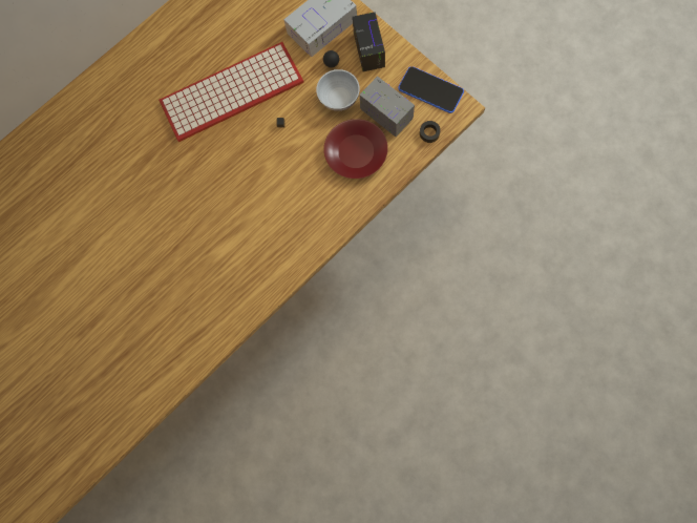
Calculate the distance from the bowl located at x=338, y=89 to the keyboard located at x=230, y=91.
Approx. 0.9 feet
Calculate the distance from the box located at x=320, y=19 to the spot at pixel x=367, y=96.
Approx. 0.8 feet
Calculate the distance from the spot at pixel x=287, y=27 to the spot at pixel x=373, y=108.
Approx. 1.1 feet
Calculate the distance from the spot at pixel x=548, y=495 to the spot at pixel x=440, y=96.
Approx. 4.2 feet
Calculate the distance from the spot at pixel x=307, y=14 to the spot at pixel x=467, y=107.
Approx. 1.6 feet
